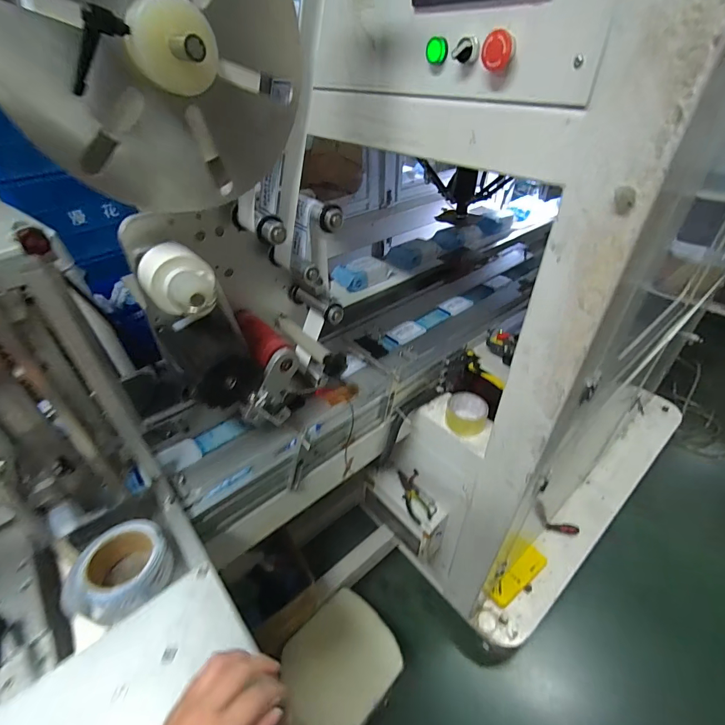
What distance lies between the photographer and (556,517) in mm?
1359

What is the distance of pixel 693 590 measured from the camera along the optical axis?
1.49 metres

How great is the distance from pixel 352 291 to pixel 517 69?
78.8 centimetres

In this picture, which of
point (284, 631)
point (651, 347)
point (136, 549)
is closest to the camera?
point (136, 549)

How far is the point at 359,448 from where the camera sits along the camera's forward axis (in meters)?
0.84

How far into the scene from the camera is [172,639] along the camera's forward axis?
423 mm

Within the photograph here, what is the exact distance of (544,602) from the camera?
3.823 feet

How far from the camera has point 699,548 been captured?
152.5cm

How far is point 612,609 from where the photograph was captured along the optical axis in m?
1.70

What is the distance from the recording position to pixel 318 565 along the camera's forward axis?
4.223 ft

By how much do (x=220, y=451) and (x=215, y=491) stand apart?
0.286 ft

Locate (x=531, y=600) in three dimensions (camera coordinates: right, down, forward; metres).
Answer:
(0.518, 0.729, 1.173)

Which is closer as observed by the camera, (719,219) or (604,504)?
(719,219)

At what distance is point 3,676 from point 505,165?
827mm

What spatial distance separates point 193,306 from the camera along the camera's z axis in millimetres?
487

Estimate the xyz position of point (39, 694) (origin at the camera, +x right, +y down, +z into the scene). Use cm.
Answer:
(-32.7, 33.6, 38.9)

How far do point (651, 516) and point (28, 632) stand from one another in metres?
2.17

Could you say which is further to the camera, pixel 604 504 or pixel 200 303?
pixel 604 504

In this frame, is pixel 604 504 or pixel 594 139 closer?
pixel 594 139

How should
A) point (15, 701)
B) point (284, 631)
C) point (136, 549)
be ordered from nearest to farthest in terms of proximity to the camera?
point (15, 701), point (136, 549), point (284, 631)

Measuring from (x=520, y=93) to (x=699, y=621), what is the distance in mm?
1962

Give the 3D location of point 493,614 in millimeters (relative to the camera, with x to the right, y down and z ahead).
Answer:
(393, 753, 1145)

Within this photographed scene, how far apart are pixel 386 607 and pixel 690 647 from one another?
1205mm
